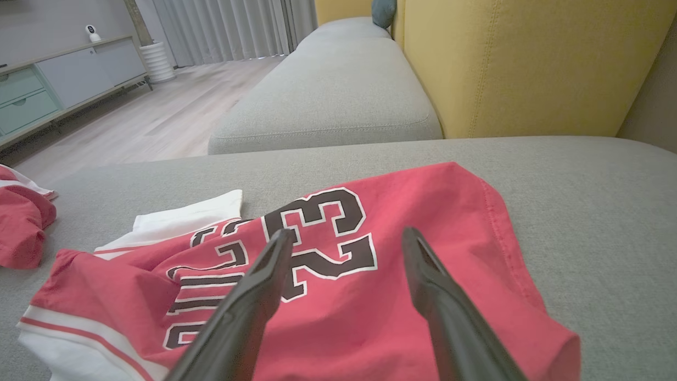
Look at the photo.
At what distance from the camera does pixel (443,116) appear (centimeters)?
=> 63.3
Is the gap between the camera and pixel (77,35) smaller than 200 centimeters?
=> no
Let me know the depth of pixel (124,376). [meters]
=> 0.164
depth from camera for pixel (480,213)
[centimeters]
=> 23.5
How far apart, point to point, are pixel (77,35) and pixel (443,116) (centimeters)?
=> 331.6
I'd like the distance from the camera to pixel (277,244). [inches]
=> 3.8
